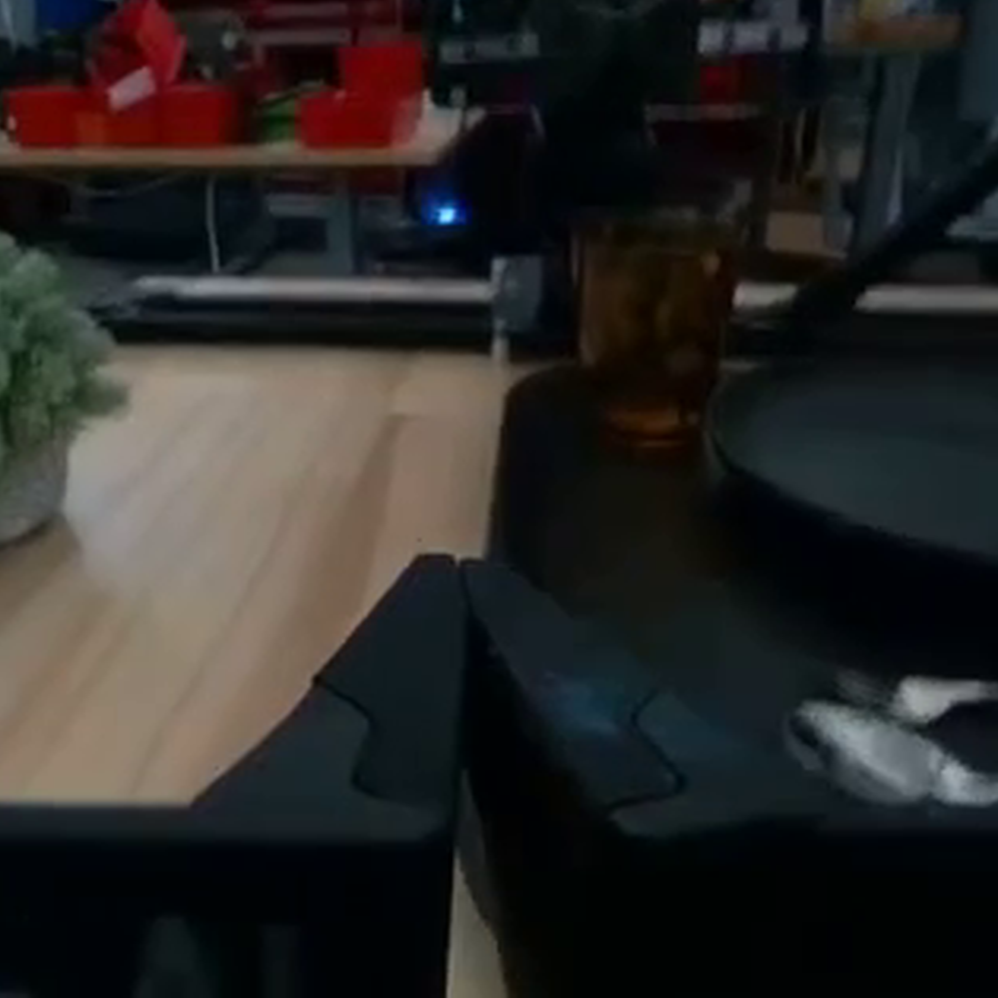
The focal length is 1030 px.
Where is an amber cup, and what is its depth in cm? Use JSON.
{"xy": [657, 264], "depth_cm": 52.7}
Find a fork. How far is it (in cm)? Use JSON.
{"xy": [917, 698], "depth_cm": 36.6}
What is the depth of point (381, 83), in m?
2.003
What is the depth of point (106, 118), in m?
2.153
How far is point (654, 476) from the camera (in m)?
0.540
